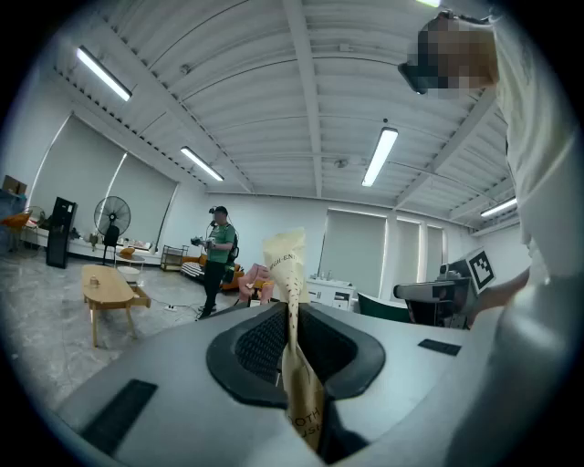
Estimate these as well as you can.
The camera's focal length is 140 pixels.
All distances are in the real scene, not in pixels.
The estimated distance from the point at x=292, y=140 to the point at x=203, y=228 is 3.95 m.
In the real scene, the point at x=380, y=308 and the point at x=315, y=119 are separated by 3.24 m, point to point.
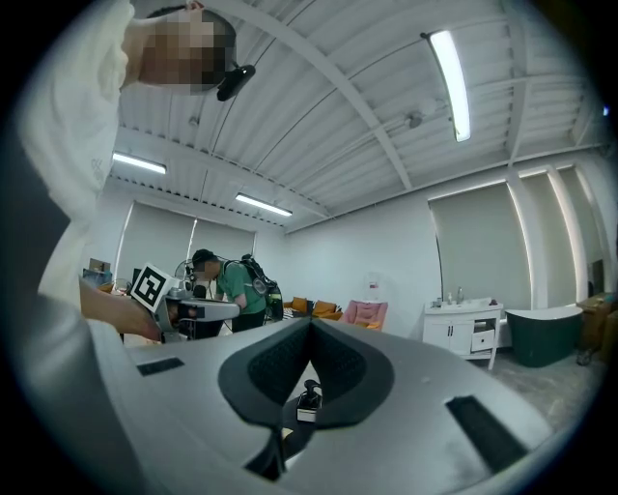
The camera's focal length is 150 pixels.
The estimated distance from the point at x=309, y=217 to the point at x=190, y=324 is 4.18 m.
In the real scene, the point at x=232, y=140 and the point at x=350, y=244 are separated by 3.01 m, point to point.
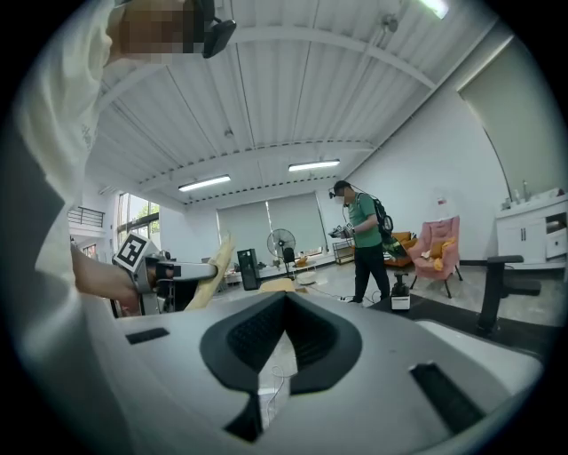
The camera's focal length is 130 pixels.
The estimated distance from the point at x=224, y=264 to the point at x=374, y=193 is 4.11 m.
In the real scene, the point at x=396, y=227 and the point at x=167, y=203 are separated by 6.46 m, point to point.
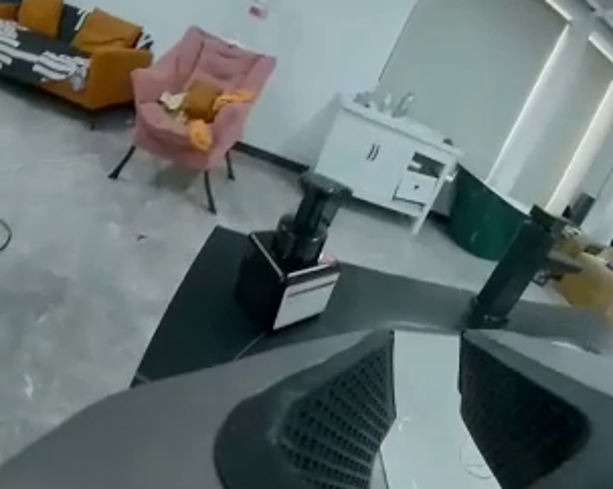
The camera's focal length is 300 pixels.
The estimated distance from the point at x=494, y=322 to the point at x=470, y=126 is 2.91 m.
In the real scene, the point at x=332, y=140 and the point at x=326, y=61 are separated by 0.80 m, point to point.
